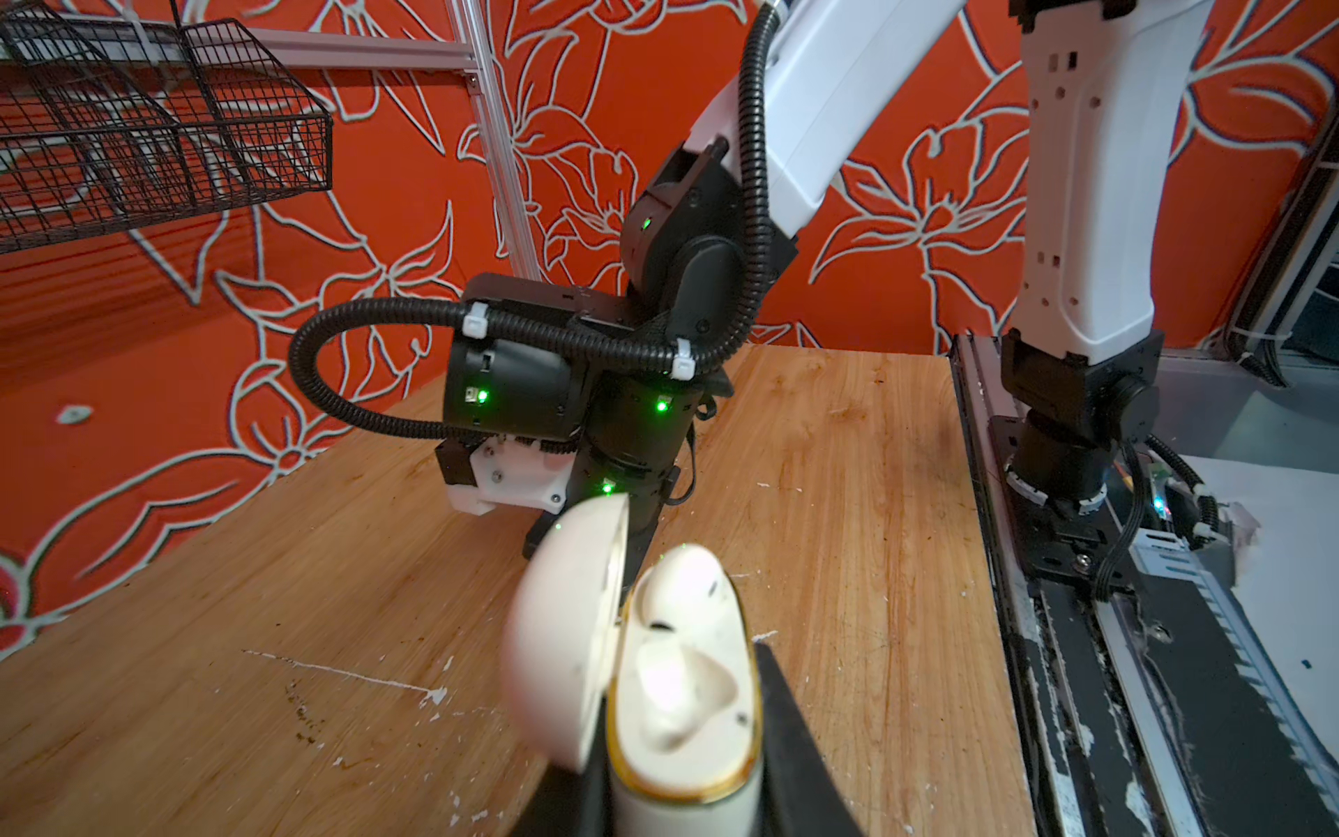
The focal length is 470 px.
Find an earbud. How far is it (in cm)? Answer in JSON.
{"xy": [699, 579], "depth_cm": 7.8}
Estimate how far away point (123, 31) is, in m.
0.385
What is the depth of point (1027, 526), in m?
0.368
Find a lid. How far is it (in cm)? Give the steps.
Location: (560, 635)
Opposite edges: (507, 623), (616, 634)
Apparent size = √((616 − 507)² + (634 − 623)²) = 110 px
Physical size ≈ 1.7 cm
Depth = focal length × physical size / apparent size = 470 × 1.7 / 110 = 7.3 cm
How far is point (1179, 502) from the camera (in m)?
0.371
